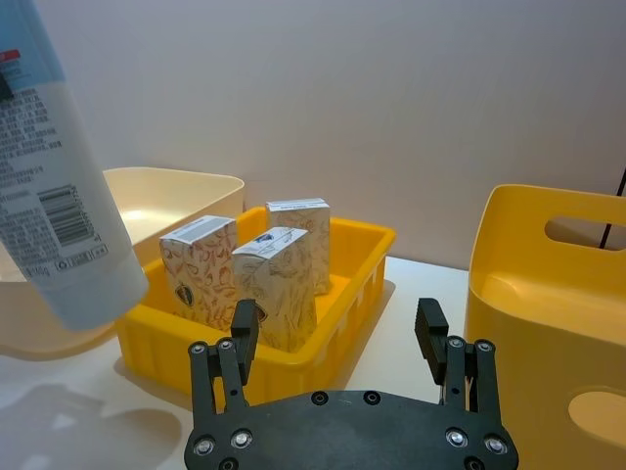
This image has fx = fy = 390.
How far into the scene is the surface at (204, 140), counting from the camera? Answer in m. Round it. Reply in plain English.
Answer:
That's 0.58 m.
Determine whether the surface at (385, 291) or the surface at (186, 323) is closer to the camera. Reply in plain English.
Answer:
The surface at (186, 323) is the nearer one.
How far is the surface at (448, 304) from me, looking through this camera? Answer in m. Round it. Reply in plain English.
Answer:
Estimated at 0.42 m.
